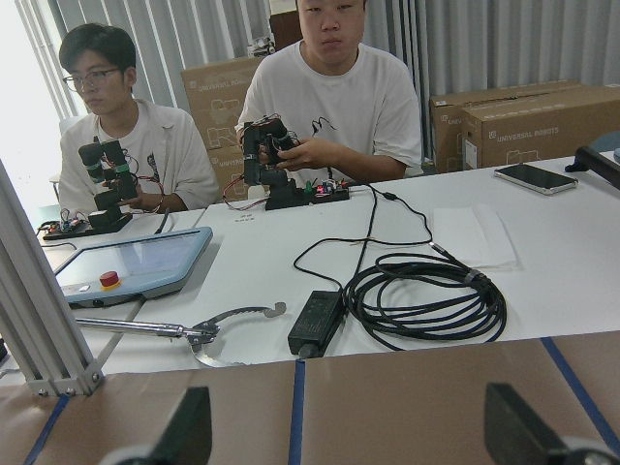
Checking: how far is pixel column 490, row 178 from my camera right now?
That's 1.002 m.
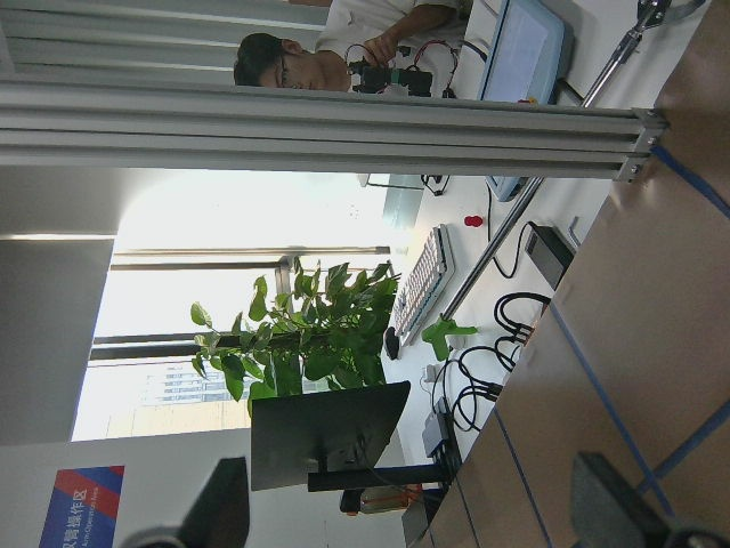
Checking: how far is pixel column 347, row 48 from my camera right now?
That's 1.406 m.
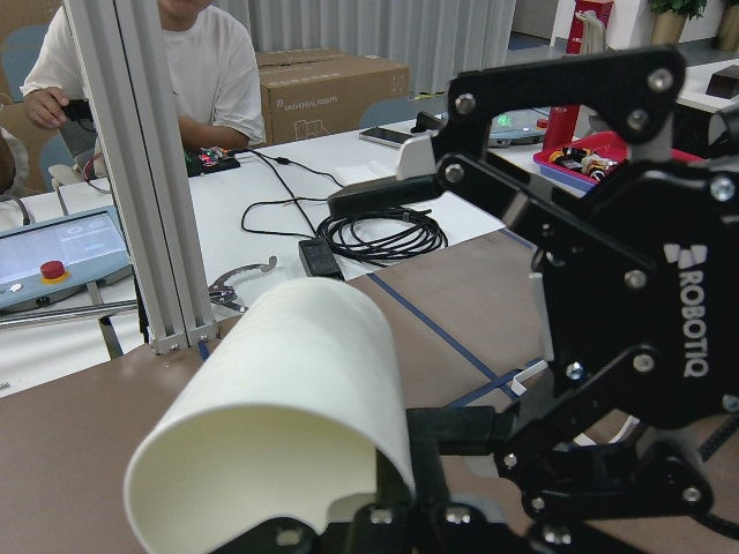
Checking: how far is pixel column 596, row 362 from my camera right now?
That's 0.163 m.
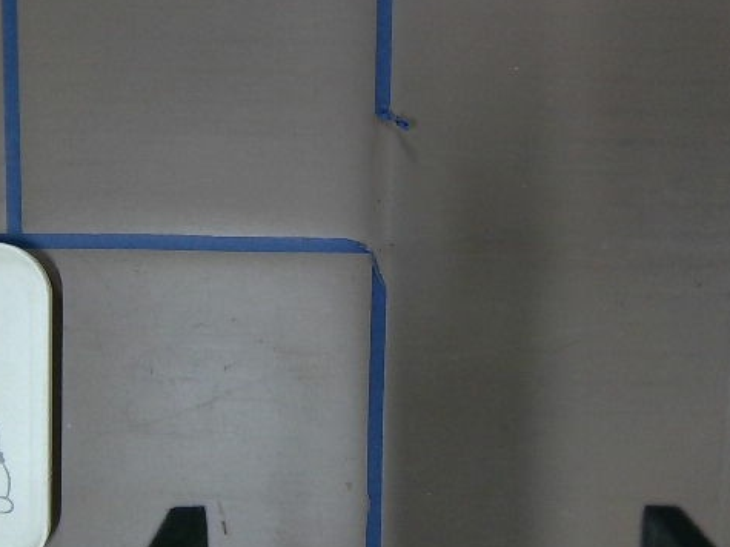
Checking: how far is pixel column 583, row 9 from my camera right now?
That's 0.453 m.
